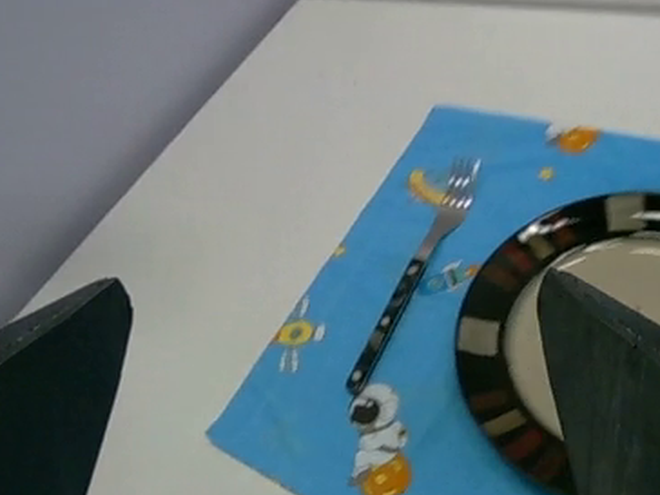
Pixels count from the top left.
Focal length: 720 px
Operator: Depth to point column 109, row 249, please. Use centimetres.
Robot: 73.1 cm
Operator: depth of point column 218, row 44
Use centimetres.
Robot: 85.3 cm
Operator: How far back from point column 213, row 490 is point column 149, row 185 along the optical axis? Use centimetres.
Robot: 26.0 cm
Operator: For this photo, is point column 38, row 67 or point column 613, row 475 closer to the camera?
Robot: point column 613, row 475
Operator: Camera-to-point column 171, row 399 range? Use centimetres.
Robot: 57.8 cm
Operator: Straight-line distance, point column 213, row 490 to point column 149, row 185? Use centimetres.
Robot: 36.8 cm
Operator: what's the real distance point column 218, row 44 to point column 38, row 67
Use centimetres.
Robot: 22.5 cm
